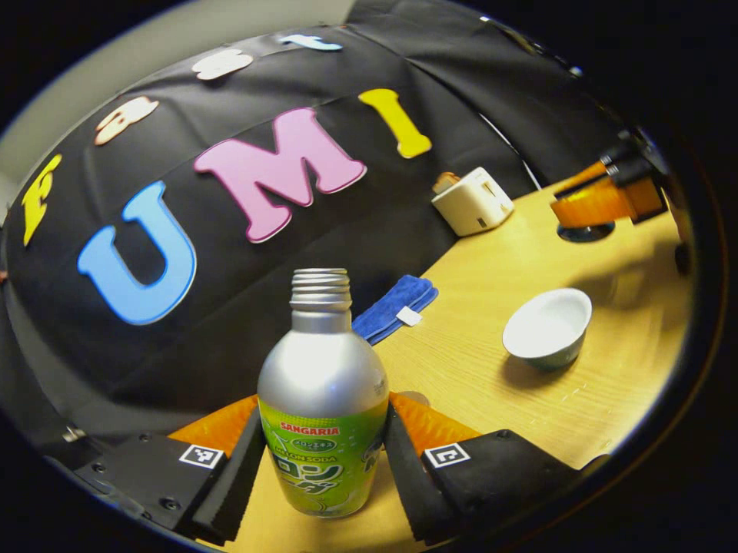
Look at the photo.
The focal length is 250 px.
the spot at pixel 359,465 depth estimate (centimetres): 8.8
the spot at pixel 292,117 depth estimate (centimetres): 49.9
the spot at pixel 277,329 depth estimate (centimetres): 51.7
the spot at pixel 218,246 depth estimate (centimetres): 45.0
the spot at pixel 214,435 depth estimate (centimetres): 6.8
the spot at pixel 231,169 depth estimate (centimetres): 44.6
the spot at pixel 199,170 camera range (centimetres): 41.4
